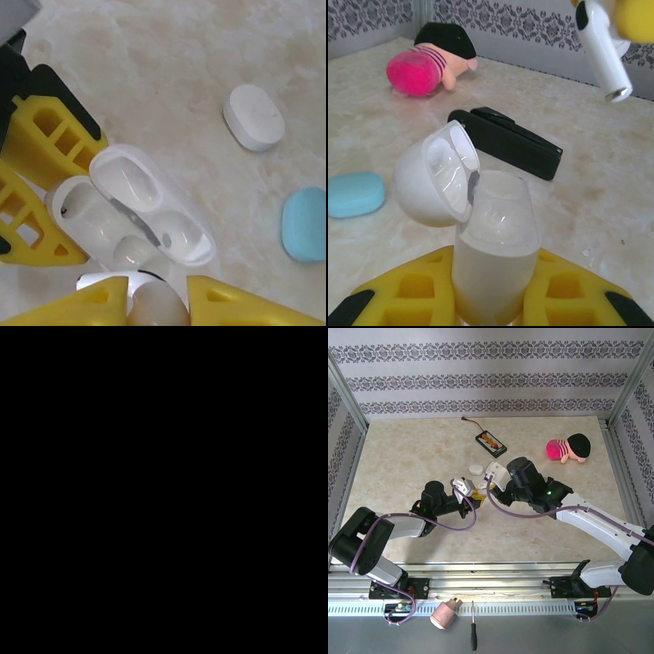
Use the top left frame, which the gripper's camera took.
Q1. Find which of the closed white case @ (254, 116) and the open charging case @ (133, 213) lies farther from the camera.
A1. Looks like the closed white case.

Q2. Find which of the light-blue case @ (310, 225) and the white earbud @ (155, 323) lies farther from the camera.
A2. Looks like the light-blue case.

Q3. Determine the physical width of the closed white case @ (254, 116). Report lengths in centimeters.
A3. 4.4 cm, roughly.

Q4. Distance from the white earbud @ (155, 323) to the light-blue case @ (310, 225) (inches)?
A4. About 10.0 in apart.

